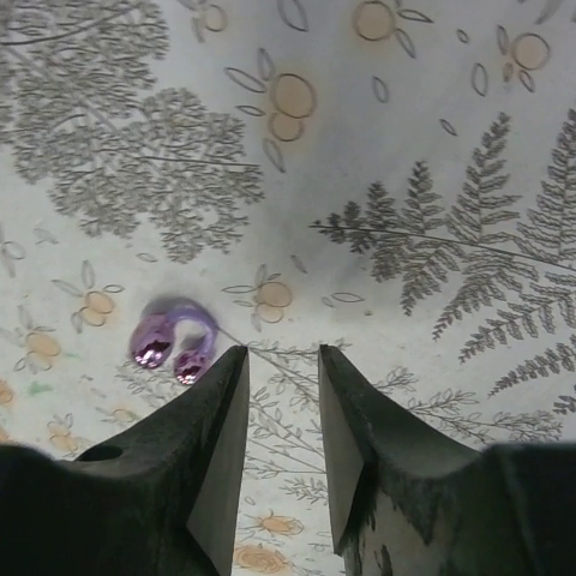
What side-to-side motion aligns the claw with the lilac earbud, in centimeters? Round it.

Left by 4 cm

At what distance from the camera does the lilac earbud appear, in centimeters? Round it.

17 cm

